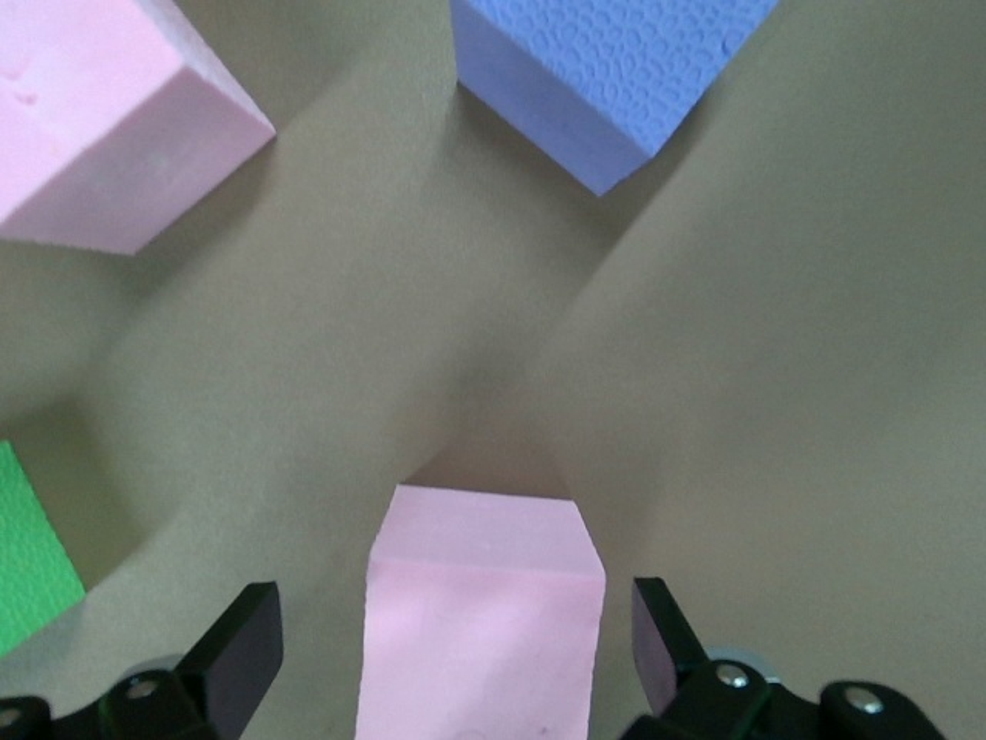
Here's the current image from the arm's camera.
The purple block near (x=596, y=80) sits thirteen centimetres from the gripper's fingertips.
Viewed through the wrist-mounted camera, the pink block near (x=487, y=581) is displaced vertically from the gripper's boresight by one centimetre up.
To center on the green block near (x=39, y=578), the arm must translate left.
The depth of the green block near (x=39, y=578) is nineteen centimetres.
